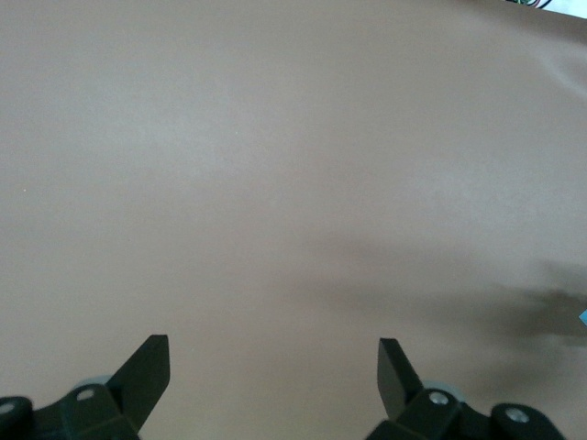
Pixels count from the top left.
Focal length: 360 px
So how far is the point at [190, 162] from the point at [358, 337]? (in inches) Roughly 17.6 inches.
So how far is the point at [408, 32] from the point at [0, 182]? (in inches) Roughly 30.0 inches.
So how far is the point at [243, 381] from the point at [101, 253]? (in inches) Roughly 14.0 inches.
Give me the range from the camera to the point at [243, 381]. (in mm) Estimated at 675 millimetres.
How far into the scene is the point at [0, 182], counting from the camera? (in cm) Its depth is about 62.0 centimetres.
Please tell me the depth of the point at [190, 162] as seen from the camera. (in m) Maybe 0.627 metres.
